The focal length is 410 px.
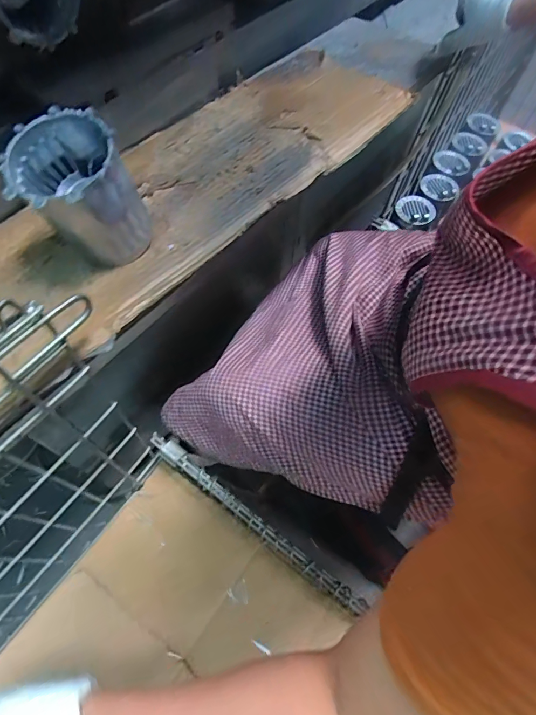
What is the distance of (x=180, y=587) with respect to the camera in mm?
648

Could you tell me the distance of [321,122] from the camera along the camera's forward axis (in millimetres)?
540

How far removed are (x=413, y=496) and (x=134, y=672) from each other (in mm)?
472

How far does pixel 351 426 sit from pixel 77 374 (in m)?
0.303

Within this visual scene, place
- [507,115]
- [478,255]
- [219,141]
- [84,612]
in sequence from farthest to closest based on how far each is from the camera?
[507,115] > [84,612] > [219,141] > [478,255]

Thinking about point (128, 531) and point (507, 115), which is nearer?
point (128, 531)

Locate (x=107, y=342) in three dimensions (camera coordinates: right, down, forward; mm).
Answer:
(-152, -14, 384)

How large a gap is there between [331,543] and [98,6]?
1.083 meters

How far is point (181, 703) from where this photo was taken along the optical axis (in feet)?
1.028

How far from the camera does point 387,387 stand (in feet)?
1.549

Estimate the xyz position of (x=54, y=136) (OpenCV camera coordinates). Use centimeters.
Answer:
(-19.1, -19.8, 36.4)

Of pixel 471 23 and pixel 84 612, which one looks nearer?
pixel 471 23

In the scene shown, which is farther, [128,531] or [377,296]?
[128,531]

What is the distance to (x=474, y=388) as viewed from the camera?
0.224 metres

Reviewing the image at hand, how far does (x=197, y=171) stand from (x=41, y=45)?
18.8 centimetres

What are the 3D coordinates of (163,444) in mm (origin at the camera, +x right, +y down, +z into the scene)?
(-167, 139, 651)

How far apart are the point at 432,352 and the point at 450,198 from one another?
0.739m

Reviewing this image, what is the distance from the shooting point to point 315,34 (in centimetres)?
69.2

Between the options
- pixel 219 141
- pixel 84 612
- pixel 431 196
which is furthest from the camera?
pixel 431 196

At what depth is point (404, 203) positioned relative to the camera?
0.884m

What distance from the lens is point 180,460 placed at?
64.1 centimetres

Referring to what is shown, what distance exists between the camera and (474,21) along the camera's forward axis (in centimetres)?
54.7

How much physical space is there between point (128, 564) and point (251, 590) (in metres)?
0.198
